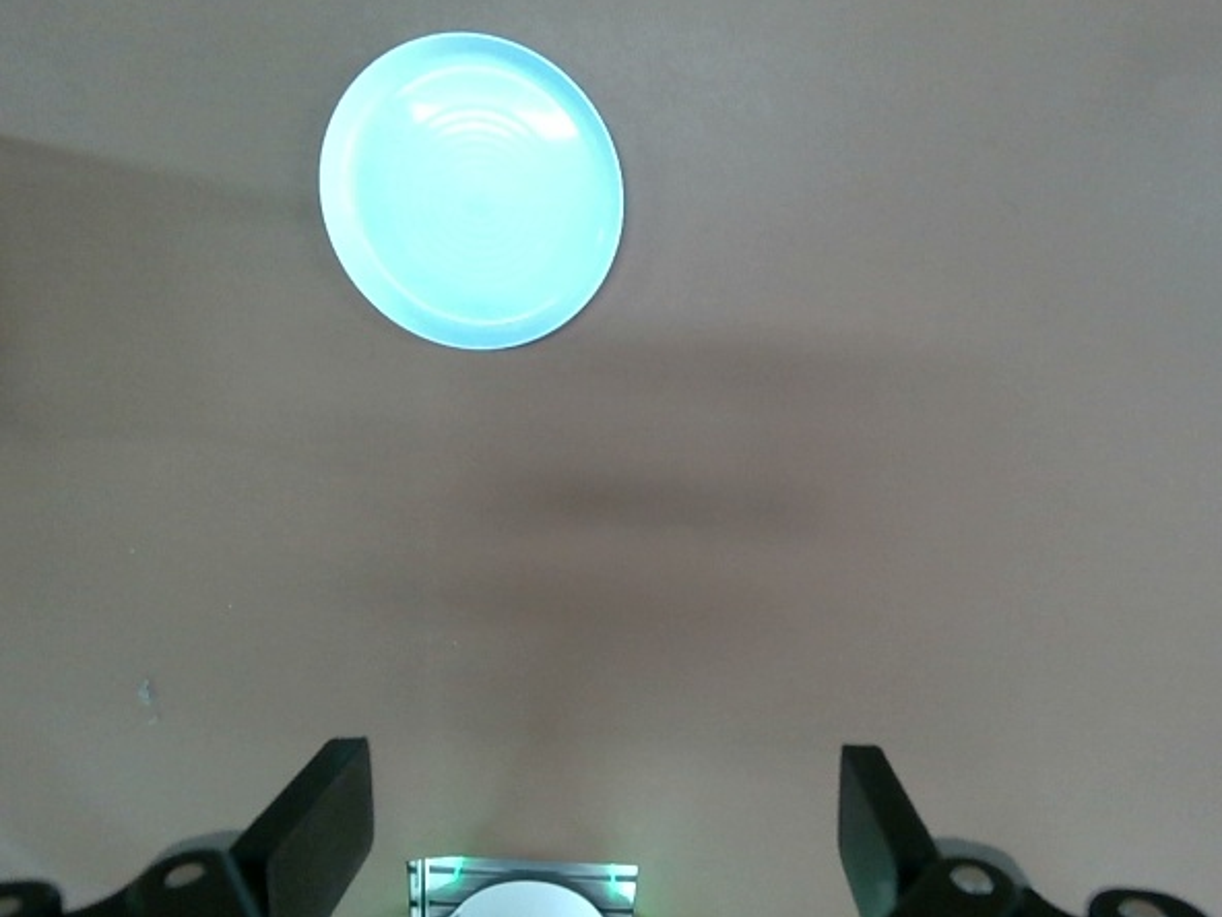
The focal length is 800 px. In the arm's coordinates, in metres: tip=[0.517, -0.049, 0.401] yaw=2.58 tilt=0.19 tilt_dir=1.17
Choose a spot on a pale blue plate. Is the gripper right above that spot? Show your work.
Pale blue plate: pixel (469, 166)
Going straight down, the gripper lands at: (624, 383)
Gap right in the picture ≈ -0.093 m
Gap up in the picture ≈ 0.141 m
Picture right, in the arm's axes = (cos(yaw), sin(yaw)) = (cos(2.58), sin(2.58)) = (-0.846, 0.533)
Picture up, in the arm's axes = (-sin(yaw), cos(yaw)) = (-0.533, -0.846)
Move = gap right * picture right + gap up * picture up = -0.093 * (-0.846, 0.533) + 0.141 * (-0.533, -0.846) = (0.004, -0.169) m
Goal = tip + move = (0.517, -0.049) + (0.004, -0.169) = (0.521, -0.218) m
Length of the move = sqrt(0.004^2 + (-0.169)^2) = 0.169 m
Lined up (within 0.02 m)? 0.169 >= 0.02, so no
